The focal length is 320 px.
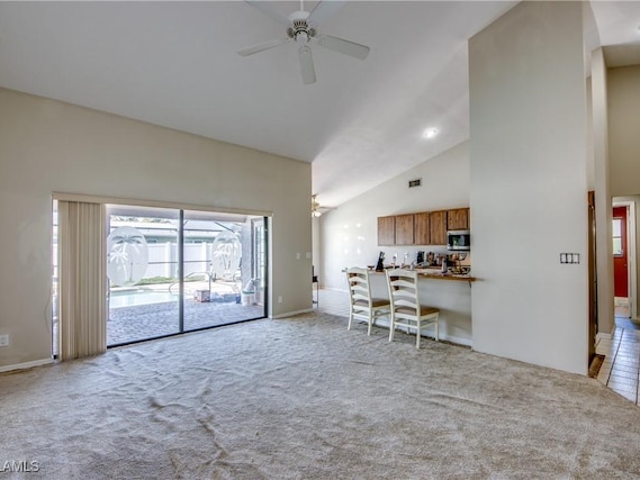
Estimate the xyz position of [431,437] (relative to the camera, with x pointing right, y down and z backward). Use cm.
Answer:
(76, 135, -218)

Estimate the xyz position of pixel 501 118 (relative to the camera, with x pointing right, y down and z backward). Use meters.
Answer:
(2.15, -1.44, -3.78)

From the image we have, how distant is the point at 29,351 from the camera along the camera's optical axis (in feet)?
11.8

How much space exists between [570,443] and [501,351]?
67.4 inches

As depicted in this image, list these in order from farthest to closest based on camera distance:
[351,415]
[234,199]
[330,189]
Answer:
1. [330,189]
2. [234,199]
3. [351,415]

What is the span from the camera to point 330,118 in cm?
518

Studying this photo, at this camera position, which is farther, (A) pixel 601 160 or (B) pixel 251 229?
(B) pixel 251 229

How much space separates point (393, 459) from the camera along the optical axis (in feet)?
6.46

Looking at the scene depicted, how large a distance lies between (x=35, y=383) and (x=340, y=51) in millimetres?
4289

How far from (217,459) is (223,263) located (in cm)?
397

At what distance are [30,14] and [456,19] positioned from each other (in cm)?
424

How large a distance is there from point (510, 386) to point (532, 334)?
84cm

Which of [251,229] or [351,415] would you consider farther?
[251,229]

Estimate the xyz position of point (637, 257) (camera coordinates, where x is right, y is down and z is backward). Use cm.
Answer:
(566, 32, -567)

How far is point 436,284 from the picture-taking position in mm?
4573

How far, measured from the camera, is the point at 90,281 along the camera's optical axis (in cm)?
396

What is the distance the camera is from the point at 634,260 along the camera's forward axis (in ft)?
18.7

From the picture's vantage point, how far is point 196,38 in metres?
3.29

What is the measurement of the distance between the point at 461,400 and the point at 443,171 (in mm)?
6134

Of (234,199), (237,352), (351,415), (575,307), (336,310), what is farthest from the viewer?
(336,310)

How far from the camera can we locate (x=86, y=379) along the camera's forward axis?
3238 mm

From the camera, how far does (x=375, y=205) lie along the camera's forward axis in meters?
9.22
